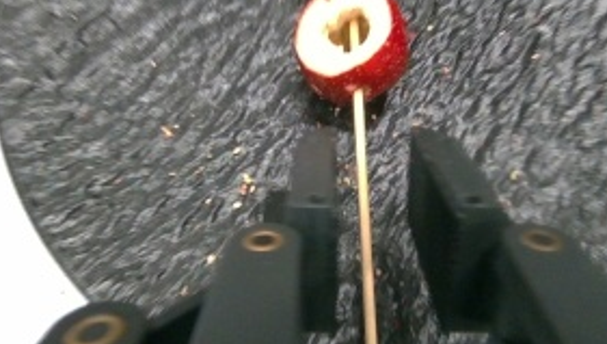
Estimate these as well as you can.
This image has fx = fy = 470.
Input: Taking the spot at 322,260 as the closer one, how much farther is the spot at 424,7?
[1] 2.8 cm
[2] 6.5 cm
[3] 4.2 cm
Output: [2] 6.5 cm
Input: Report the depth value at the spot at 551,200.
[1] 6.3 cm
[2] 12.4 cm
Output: [2] 12.4 cm
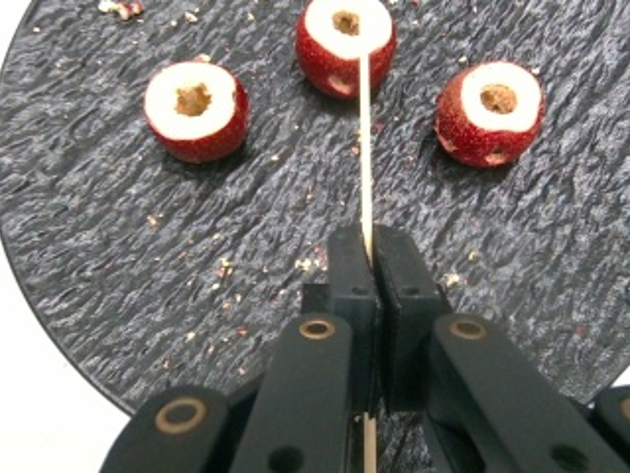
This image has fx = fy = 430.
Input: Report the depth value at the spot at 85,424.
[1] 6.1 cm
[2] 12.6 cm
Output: [2] 12.6 cm
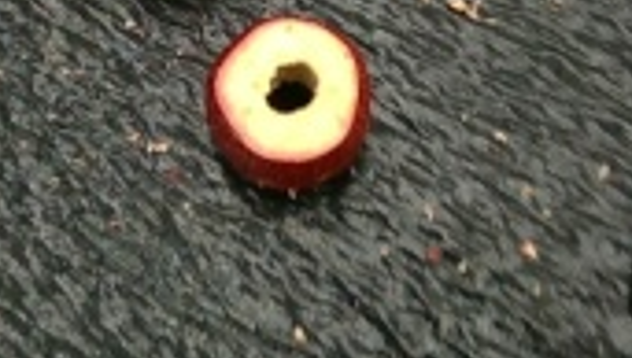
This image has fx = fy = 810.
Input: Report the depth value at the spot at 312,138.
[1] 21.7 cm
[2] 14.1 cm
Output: [2] 14.1 cm
